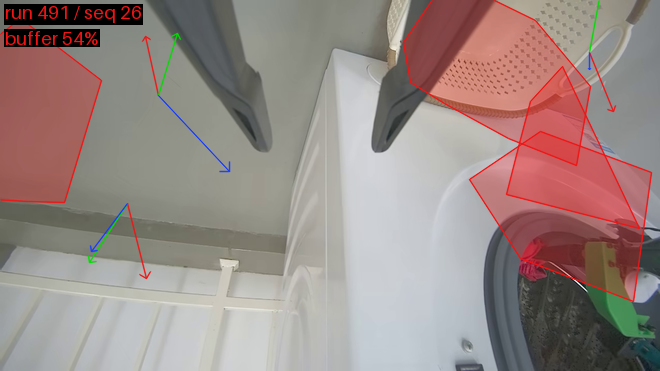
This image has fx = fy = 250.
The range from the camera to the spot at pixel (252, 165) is seventy centimetres.
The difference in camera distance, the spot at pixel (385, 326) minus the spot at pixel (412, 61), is ten centimetres.
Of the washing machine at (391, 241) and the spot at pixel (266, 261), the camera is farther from the spot at pixel (266, 261).
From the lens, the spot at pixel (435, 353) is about sixteen centimetres away.
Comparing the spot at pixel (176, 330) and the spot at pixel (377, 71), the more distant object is the spot at pixel (176, 330).
